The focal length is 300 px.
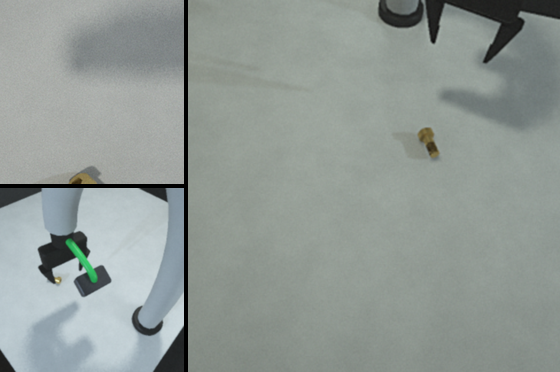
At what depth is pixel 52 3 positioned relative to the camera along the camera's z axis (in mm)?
190

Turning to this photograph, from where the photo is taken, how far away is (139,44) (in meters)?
0.205

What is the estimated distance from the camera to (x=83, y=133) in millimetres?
230

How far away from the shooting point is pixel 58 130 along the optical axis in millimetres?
228

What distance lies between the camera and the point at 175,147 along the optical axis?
9.48 inches

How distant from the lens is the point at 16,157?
23.5cm
